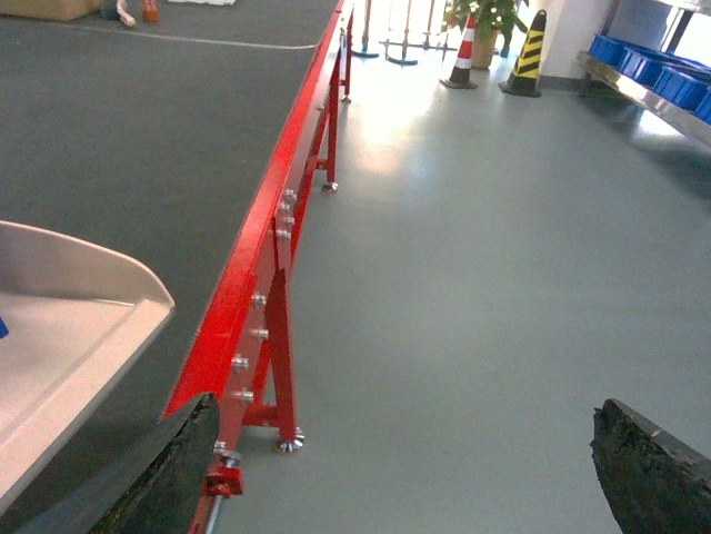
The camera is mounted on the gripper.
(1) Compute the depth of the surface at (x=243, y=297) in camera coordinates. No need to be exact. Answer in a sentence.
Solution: The surface at (x=243, y=297) is at a depth of 432 millimeters.
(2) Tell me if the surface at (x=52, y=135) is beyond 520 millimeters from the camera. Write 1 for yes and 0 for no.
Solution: 1
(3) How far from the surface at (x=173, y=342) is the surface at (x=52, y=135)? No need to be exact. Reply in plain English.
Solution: Straight-line distance, the surface at (x=52, y=135) to the surface at (x=173, y=342): 549 millimeters.
